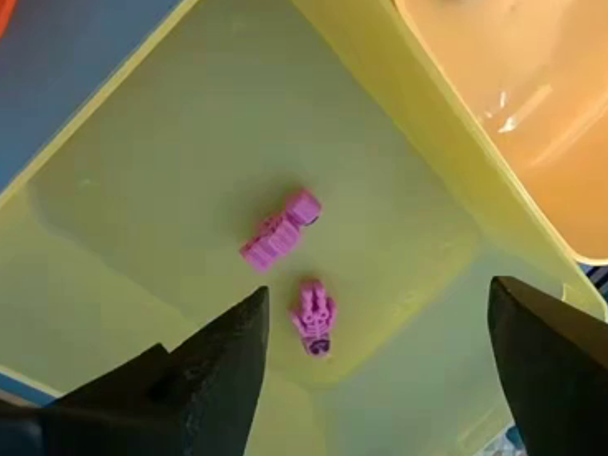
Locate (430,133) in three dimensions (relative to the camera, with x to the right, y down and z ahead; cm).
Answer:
(4.3, -3.2, 17.8)

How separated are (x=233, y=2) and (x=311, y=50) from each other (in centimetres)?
3.0

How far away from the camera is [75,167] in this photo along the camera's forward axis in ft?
0.59

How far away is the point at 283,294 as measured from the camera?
0.23 metres

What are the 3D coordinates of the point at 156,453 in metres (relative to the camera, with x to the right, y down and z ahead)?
(-0.015, 0.023, 0.055)

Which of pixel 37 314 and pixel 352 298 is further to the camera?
pixel 352 298

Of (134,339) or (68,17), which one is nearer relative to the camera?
(68,17)

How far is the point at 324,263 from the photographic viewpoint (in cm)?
22.7

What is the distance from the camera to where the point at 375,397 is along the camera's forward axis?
248 mm

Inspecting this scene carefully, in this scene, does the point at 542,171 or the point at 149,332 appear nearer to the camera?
the point at 149,332

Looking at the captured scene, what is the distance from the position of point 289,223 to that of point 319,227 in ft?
0.08

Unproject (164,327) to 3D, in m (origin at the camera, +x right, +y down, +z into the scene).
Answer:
(-0.053, 0.038, 0.207)

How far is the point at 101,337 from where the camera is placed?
0.17 metres

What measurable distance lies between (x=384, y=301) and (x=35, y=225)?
14.7cm

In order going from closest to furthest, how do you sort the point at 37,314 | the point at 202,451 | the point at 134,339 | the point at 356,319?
the point at 202,451, the point at 37,314, the point at 134,339, the point at 356,319

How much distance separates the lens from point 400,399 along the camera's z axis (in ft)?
0.78

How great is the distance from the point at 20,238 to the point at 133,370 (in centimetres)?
12.2

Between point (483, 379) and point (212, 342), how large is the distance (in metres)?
0.17

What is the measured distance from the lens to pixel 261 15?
6.77 inches

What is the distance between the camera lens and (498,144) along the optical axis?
8.67 inches

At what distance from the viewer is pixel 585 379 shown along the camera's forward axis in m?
0.07

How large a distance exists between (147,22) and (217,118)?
1.48 inches

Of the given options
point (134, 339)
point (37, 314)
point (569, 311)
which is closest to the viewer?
point (569, 311)
